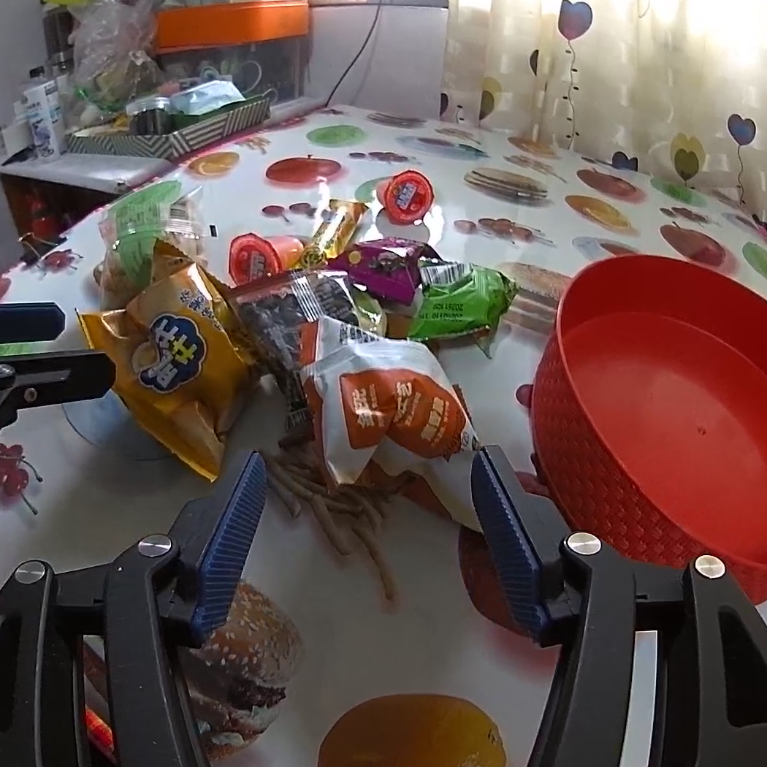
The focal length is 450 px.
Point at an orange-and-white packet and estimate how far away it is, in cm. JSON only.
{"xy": [381, 402], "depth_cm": 15.4}
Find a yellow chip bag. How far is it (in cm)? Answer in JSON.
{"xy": [182, 378], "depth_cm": 18.8}
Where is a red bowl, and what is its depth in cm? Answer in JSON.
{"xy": [694, 424], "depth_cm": 21.3}
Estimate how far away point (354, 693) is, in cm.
12.7
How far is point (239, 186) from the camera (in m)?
0.442
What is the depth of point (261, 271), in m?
0.283
